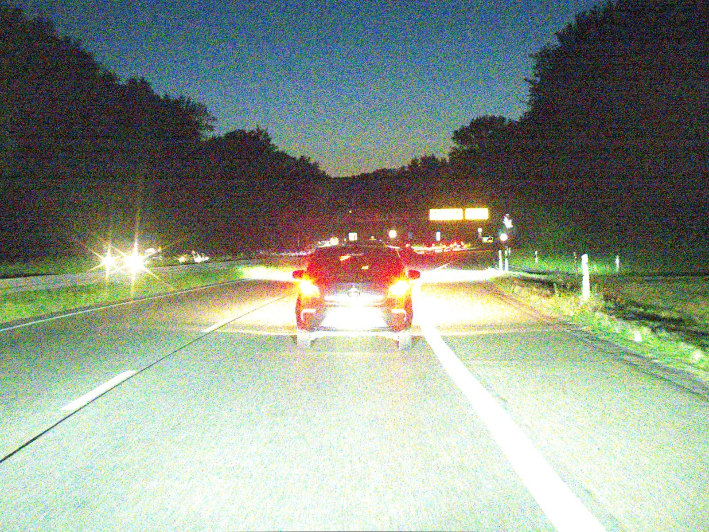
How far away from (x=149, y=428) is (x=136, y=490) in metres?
3.14

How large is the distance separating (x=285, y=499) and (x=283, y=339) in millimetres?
15459

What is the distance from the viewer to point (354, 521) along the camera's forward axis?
8.58m

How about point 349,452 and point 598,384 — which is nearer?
point 349,452

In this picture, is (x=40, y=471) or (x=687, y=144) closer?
(x=40, y=471)

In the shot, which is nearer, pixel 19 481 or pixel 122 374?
pixel 19 481

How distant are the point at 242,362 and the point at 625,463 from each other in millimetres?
9413

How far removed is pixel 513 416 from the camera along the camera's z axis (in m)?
13.8

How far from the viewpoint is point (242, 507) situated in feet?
29.3

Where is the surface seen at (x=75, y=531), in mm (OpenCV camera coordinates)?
(-1497, 1415, 8140)

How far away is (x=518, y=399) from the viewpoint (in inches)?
600

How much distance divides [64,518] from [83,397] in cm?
662

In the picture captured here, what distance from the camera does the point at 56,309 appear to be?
32.2 metres

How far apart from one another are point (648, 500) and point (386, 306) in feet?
34.7

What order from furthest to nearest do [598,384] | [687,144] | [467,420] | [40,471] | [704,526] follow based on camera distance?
[687,144], [598,384], [467,420], [40,471], [704,526]

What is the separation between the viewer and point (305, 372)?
59.4 ft

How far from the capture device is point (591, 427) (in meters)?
13.0

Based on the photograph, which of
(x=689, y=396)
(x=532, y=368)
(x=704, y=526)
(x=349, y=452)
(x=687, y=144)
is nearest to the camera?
(x=704, y=526)

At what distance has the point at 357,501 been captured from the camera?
363 inches

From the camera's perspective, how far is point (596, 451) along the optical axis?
37.8 ft

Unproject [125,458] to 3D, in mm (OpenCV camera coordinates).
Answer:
(-1637, 1367, 10841)

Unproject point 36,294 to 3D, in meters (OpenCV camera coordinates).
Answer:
(-6.63, 0.59, 31.60)

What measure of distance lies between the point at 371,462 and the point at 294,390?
16.9 ft
